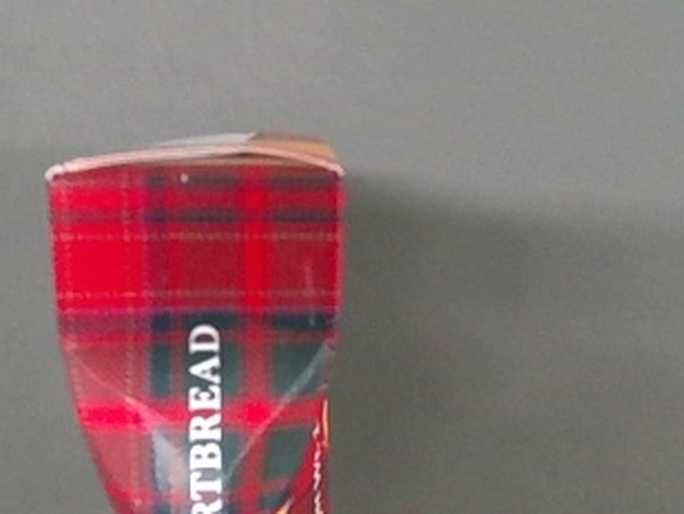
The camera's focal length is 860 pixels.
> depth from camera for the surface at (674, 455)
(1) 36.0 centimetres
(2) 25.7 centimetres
1
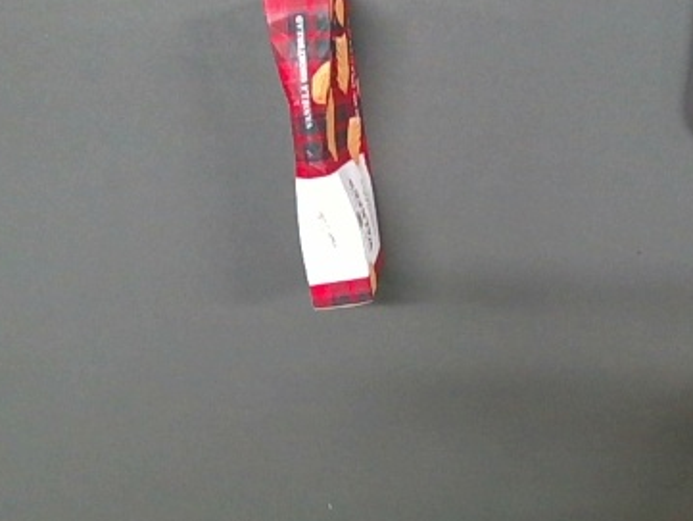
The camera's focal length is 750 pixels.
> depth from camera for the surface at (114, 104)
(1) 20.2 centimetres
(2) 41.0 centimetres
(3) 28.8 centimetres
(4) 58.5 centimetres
4
